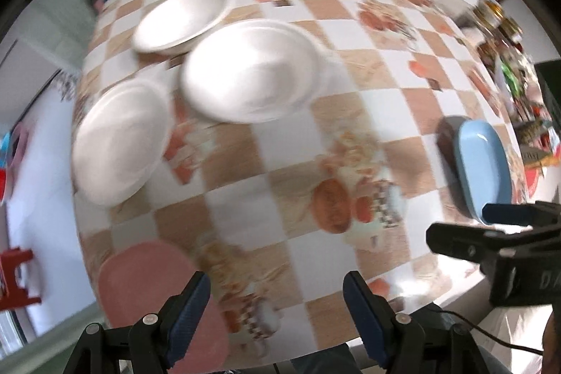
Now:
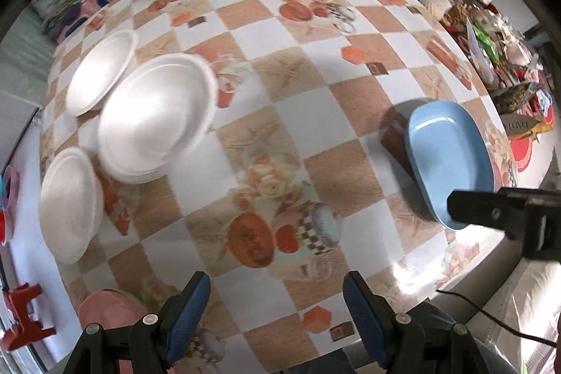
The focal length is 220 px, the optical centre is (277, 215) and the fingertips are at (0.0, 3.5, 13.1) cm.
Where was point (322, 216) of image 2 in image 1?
[393, 194]
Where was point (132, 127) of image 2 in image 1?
[231, 71]
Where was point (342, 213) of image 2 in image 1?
[407, 194]
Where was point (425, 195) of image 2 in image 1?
[467, 193]
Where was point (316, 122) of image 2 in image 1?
[391, 115]
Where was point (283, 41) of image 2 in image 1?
[364, 42]
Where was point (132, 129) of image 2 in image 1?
[231, 73]
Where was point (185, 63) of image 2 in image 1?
[290, 32]
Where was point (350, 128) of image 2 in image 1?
[415, 127]
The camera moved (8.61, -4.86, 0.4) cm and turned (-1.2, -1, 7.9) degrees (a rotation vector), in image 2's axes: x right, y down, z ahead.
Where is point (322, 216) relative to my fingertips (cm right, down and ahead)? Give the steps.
In image 1: (393, 194)
Lens distortion: too large to triangulate
Depth by eye ~ 22.0 cm
Right of the camera = (x - centre x) * depth / focal length = (322 - 277) * 22.0 / 220 = 4.5 cm
Down from the camera = (y - centre y) * depth / focal length = (216 - 215) * 22.0 / 220 = 0.1 cm
From the fingertips = (right, down, depth) - fingertips = (4.5, 0.1, 22.0) - (0.0, 3.5, 13.1) = (4.5, -3.4, 8.9) cm
Between the fingers? no
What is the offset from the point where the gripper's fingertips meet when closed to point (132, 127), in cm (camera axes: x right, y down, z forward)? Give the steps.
In image 1: (231, 71)
Lens distortion: too large to triangulate
Depth by eye ~ 19.5 cm
Right of the camera ~ -16.4 cm
Down from the camera ~ -10.0 cm
From the fingertips = (right, down, depth) - fingertips = (-16.4, -10.0, 19.5) - (0.0, 3.5, 13.1) = (-16.4, -13.5, 6.4) cm
Between the fingers? no
